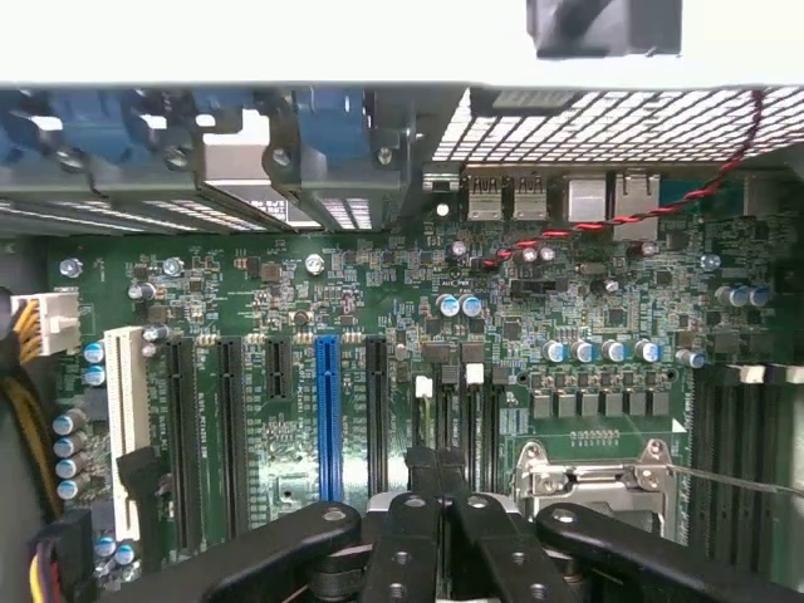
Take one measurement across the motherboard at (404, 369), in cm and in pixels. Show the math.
Real size ≈ 31.8 cm
Endpoints: (62, 406), (784, 329)
Apparent size = √((784 - 62)² + (406 - 329)²) = 726 px
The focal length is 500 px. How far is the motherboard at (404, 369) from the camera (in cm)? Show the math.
Distance = focal length · real size / apparent size = 500 · 31.8 / 726 = 21.9 cm
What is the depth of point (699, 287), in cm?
21.6
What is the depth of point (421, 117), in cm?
12.0
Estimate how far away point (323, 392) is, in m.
0.203
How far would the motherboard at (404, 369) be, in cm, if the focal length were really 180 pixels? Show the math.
Distance = focal length · real size / apparent size = 180 · 31.8 / 726 = 7.9 cm
